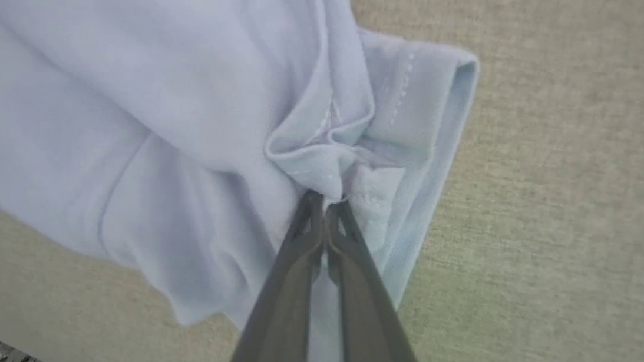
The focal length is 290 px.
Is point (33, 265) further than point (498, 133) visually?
Yes

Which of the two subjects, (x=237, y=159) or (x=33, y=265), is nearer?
(x=237, y=159)

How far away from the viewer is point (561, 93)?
0.302 feet

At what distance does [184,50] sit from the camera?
0.295ft

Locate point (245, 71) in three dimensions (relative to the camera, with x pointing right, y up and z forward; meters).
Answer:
(-0.023, 0.033, 0.086)

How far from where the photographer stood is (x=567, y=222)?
9.9cm

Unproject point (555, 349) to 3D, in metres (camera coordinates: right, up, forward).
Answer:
(0.082, -0.060, 0.104)

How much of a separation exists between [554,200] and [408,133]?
0.186 ft

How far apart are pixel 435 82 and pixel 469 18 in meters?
0.033

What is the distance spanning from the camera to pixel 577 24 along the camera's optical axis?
0.091 meters

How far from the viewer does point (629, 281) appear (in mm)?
97

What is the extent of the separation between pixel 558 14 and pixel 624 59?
2.5cm

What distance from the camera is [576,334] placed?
10.2 cm

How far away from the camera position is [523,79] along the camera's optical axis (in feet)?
0.307

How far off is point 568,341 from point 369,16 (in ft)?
0.439

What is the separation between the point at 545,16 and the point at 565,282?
0.090 meters

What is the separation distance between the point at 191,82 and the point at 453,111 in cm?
8.7

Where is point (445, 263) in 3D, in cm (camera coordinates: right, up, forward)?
(4.5, -3.0, 10.7)

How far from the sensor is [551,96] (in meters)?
0.095

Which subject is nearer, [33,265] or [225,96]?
[225,96]

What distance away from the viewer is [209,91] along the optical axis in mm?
89
